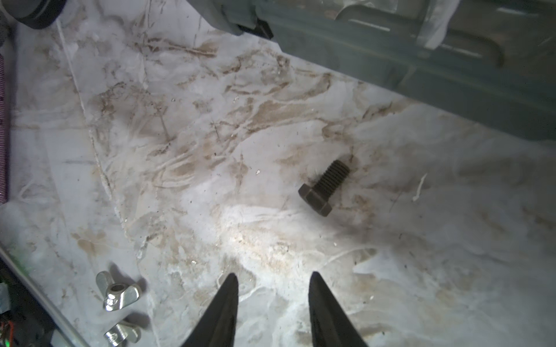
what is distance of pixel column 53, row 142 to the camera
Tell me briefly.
Around 9.2 inches.
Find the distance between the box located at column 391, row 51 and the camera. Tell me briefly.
It's 3.3 inches away.
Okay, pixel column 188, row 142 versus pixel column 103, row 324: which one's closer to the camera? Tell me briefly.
Pixel column 188, row 142 is closest.
